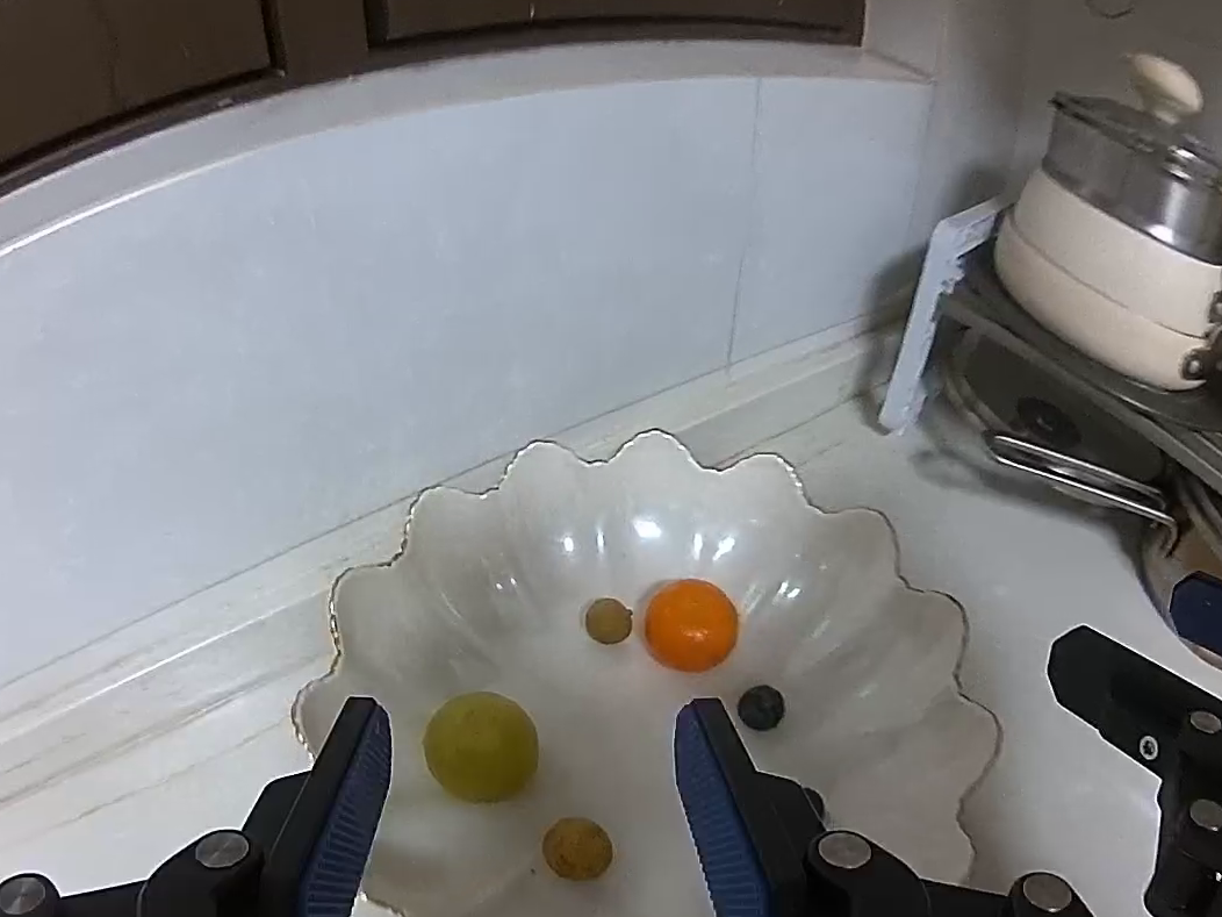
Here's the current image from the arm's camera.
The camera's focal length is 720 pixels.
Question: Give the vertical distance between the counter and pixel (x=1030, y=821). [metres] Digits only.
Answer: 0.000

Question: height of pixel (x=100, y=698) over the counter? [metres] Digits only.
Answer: 0.038

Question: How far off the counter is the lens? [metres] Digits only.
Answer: 0.300

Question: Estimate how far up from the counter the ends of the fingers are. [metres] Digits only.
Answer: 0.182

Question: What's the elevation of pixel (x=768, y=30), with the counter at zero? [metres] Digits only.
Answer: 0.260

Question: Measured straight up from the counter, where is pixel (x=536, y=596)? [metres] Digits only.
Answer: 0.021

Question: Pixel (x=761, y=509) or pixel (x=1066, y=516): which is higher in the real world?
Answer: pixel (x=761, y=509)

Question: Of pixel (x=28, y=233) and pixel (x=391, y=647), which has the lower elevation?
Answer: pixel (x=391, y=647)

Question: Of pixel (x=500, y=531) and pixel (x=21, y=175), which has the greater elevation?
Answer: pixel (x=21, y=175)

